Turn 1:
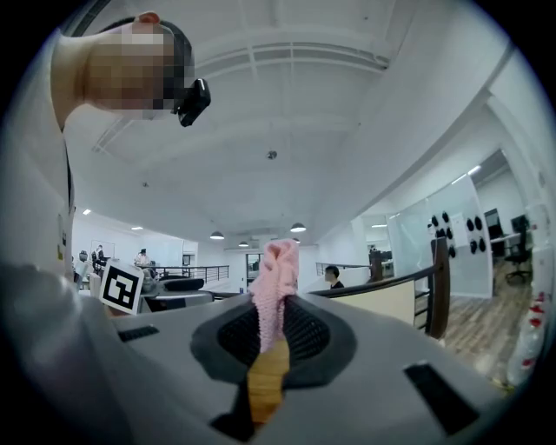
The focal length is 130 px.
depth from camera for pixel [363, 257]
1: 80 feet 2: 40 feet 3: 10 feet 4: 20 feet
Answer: 3
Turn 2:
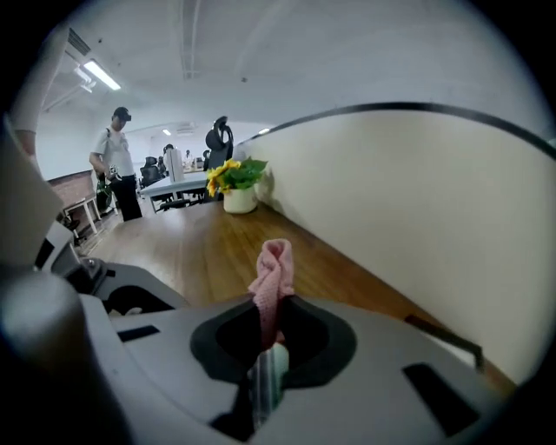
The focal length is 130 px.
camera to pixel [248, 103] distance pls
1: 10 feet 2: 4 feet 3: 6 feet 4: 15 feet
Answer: 1
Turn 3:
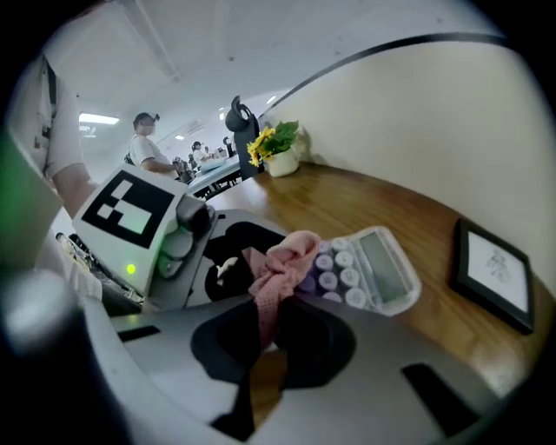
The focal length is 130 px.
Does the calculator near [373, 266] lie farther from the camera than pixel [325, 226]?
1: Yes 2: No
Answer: 2
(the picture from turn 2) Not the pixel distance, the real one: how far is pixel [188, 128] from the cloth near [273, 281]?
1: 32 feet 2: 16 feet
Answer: 2
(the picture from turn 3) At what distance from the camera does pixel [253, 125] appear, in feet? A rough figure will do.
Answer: 2 feet
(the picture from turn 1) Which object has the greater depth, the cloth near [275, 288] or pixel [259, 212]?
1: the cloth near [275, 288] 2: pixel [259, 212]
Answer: 2
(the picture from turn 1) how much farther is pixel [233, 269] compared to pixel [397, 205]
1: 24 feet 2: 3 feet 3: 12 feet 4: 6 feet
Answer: 3
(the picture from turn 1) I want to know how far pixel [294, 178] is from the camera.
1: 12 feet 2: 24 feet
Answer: 1
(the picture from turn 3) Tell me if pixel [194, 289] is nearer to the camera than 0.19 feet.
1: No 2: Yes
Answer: 1
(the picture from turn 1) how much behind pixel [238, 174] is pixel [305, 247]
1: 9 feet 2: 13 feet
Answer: 2
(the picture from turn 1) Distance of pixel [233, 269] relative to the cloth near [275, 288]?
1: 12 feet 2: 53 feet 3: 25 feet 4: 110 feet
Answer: 3
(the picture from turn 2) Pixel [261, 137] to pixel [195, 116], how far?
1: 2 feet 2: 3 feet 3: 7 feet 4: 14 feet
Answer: 4
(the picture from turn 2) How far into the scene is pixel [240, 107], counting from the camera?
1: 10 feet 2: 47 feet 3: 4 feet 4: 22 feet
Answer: 1
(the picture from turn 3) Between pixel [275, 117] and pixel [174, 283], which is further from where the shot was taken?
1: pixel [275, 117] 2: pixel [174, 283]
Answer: 1
